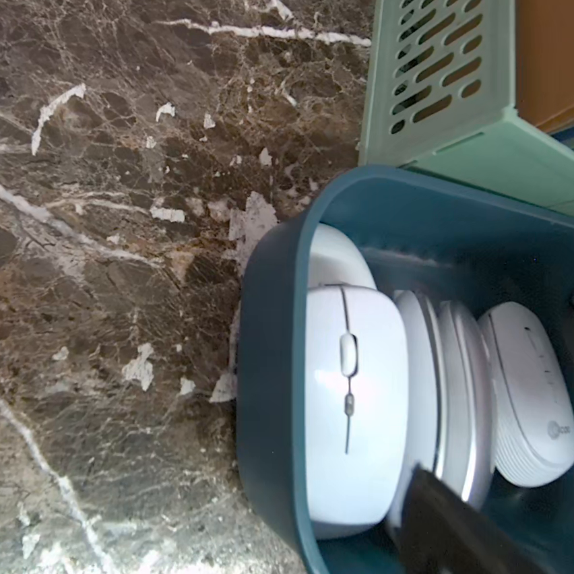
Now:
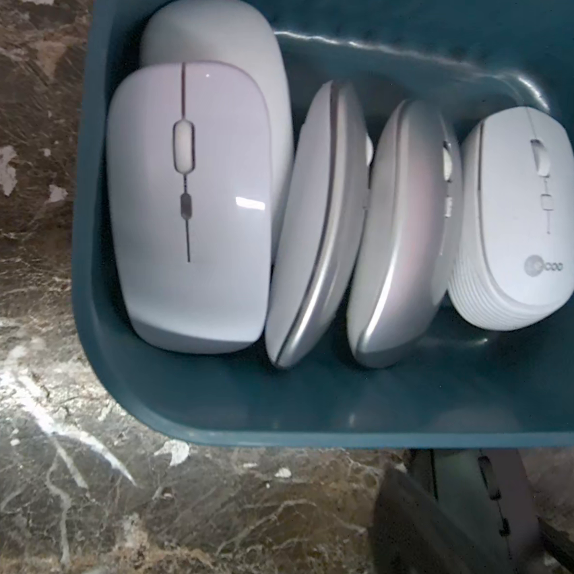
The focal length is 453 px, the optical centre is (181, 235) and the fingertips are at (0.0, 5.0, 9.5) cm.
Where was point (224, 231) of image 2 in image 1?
[375, 424]
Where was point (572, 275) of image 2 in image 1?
out of view
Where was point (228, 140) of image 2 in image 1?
[379, 348]
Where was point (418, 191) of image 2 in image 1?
[476, 376]
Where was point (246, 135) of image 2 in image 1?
[392, 343]
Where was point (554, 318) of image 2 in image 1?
[568, 473]
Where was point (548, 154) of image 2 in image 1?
[537, 338]
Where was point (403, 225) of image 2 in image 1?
[473, 404]
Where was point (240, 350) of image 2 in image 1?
[365, 531]
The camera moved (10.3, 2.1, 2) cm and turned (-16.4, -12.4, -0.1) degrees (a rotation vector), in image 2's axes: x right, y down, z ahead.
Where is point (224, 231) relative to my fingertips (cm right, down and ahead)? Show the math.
Same point in image 1: (375, 424)
Lens distortion: small
Without the rotation = (375, 424) rotated by (16.4, 12.4, 0.1) degrees = (483, 298)
Shift in x = 483 - 224 = 259 px
Pixels from centre = 483 - 181 = 302 px
Depth = (focal length × move right - pixels from centre × move ahead) / shift = (453 × 10.3 - 302 × 2) / 259 = (4665.9 - 604) / 259 = 4061.9 / 259 = 15.7 cm
Right of the camera = (x - centre x) × depth / focal length = (224 - 181) × 15.7 / 453 = 1.5 cm
Down from the camera = (y - centre y) × depth / focal length = (231 - 235) × 15.7 / 453 = -0.1 cm
Offset = (right, down, depth) - fingertips = (1.5, -0.1, 15.7) - (0.0, 5.0, 9.5) = (1.5, -5.1, 6.2) cm
Between the fingers? no
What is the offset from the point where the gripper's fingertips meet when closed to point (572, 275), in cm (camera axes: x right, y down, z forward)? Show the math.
Same point in image 1: out of view, so can't triangulate
Depth by eye ≈ 20.5 cm
Right of the camera ≈ 17.8 cm
Down from the camera ≈ 1.7 cm
Offset = (right, down, depth) - fingertips = (17.8, 1.7, 20.5) - (0.0, 5.0, 9.5) = (17.8, -3.3, 11.0) cm
Between the fingers? no
